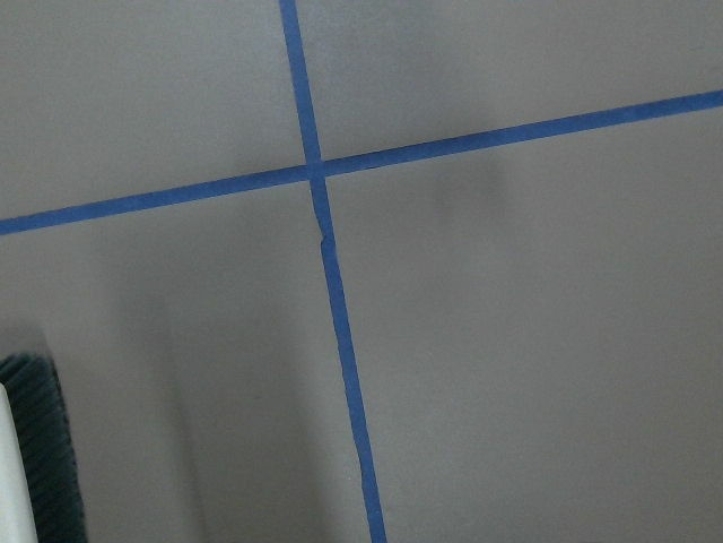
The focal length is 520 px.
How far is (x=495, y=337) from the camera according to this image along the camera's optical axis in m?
0.334

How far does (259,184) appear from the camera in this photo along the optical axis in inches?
13.16

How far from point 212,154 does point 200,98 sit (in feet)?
0.118

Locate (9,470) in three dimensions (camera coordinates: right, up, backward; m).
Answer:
(-0.198, -0.112, -0.291)

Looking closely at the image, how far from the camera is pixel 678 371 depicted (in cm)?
33.2

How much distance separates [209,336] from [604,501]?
0.910ft

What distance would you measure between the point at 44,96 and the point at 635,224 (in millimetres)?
386

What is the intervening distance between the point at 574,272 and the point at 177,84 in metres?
0.279

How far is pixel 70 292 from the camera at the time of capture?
341mm

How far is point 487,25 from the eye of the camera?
326 mm

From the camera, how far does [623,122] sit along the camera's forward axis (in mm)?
326

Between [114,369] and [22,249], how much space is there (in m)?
0.099

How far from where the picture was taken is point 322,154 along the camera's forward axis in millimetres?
332

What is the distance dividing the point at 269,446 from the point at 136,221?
17.0 cm

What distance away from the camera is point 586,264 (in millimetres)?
330

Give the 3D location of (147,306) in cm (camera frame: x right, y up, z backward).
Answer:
(-14.0, -2.4, -34.0)

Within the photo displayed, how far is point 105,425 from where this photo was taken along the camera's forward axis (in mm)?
344

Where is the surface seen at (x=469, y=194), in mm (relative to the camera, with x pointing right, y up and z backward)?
(67, 48, -331)
